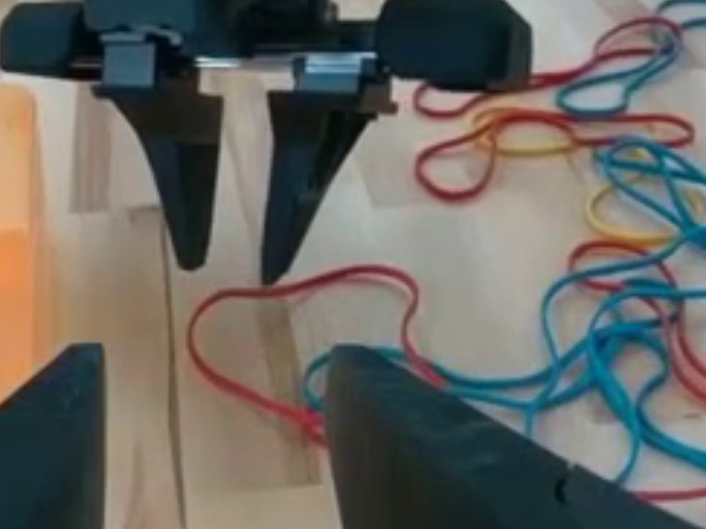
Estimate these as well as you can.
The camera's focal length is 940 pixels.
Q: Pick the nearer of pixel (437, 7) and pixel (457, 283).
A: pixel (437, 7)
Q: is the camera less than 0.2m away from pixel (652, 184)
A: no
Q: depth of pixel (469, 222)
A: around 0.403m
Q: So is pixel (140, 175) further from the camera than 1m, would you say?
A: no
Q: Need to know how much deeper pixel (108, 146) is than pixel (536, 518).
A: around 0.371m
Q: How far apart, point to point, are pixel (652, 184) and pixel (140, 175)?
A: around 0.217m
